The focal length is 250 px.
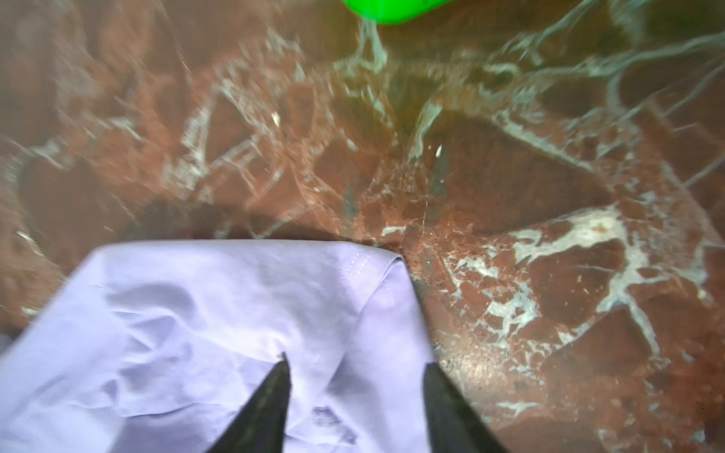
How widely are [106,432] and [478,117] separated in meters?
0.345

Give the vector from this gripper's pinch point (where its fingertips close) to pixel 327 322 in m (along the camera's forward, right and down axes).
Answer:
(0.062, -0.015, 0.003)

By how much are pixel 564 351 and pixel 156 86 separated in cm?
30.3

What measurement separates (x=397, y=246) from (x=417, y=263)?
0.051 ft

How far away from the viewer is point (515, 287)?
0.142 m

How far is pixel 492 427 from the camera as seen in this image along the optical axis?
0.154 meters

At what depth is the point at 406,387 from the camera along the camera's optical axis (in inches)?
6.17

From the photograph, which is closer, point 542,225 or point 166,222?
point 542,225

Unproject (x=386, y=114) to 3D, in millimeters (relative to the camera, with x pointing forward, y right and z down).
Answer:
(148, 19, -61)

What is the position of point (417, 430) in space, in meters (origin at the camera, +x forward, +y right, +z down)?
(0.157, 0.040, 0.117)

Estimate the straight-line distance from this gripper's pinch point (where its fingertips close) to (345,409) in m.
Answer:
0.082

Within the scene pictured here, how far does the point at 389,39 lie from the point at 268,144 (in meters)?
0.092

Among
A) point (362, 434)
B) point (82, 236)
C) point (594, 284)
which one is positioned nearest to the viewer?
point (594, 284)

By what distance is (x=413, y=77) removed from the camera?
14.2 cm

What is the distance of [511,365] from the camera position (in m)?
0.147

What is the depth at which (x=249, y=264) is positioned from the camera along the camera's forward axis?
157 millimetres

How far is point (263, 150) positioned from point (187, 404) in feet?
0.603

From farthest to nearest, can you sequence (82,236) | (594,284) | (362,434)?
(82,236), (362,434), (594,284)

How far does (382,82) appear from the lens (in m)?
0.146

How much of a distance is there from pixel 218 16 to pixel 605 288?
270 millimetres

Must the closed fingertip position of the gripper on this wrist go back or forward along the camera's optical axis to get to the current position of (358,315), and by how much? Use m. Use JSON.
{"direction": "forward", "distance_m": 0.064}

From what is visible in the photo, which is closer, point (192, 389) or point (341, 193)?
point (341, 193)

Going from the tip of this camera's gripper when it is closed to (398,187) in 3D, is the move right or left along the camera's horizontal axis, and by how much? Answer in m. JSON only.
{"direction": "right", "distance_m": 0.028}

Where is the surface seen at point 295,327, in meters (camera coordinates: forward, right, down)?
(0.153, -0.034, 0.056)

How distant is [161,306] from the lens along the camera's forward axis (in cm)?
16.3

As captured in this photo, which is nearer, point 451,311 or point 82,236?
point 451,311

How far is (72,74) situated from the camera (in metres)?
0.196
